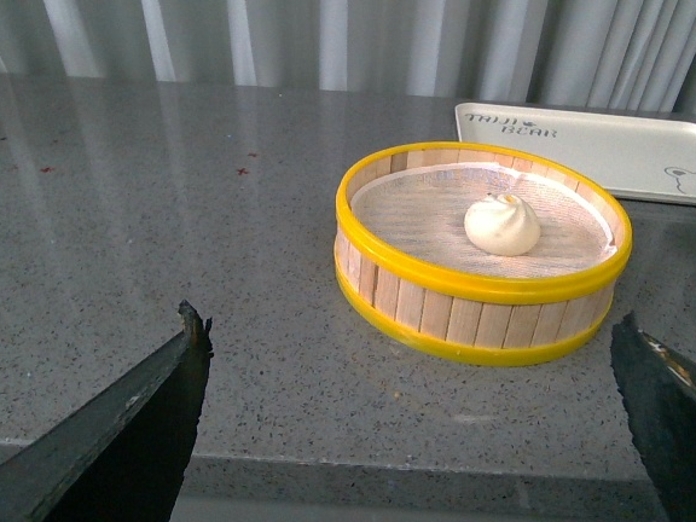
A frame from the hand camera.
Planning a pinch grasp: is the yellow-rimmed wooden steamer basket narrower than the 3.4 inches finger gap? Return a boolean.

false

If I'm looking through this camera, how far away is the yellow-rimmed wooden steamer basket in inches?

11.2

